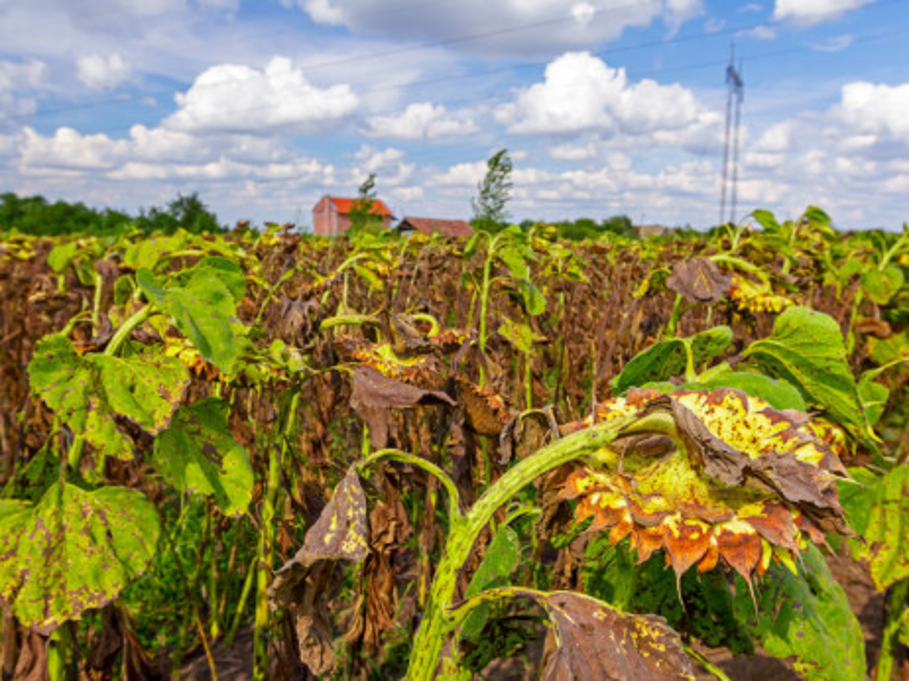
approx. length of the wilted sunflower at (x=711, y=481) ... 22.1 cm.
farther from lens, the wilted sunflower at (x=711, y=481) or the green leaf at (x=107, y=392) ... The green leaf.
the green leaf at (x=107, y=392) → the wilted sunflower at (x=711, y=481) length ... 64.5 cm.
